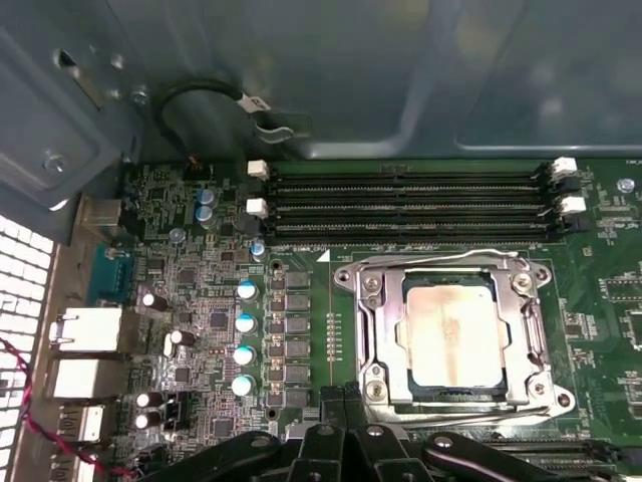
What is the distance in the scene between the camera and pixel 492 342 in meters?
0.171

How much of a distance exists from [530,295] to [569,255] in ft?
0.108

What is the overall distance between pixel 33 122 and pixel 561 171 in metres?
0.213

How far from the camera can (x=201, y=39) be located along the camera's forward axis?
0.451 ft

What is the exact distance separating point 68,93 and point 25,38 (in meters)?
0.020

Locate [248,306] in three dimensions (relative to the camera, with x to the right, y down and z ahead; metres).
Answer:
(-0.033, 0.028, 0.184)

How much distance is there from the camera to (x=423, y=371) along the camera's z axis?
16.8 centimetres

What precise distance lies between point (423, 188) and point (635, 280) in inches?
4.28

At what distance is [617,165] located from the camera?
20.6cm

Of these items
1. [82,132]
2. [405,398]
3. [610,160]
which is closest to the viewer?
[82,132]

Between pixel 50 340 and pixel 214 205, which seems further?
pixel 214 205

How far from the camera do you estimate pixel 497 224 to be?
19.5 centimetres

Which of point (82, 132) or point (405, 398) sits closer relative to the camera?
point (82, 132)

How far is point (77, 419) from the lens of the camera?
0.157m

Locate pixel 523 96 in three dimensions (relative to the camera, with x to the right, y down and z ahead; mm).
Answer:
(85, -62, 165)

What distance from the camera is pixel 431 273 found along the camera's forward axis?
7.30 inches

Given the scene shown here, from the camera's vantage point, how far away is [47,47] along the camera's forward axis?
11.5cm

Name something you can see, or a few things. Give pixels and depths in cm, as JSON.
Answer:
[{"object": "green motherboard", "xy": [190, 301], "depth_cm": 18.6}, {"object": "pale beige cpu", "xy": [451, 331], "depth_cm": 17.3}, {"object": "silvery square cpu cover", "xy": [377, 331], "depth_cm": 17.6}]
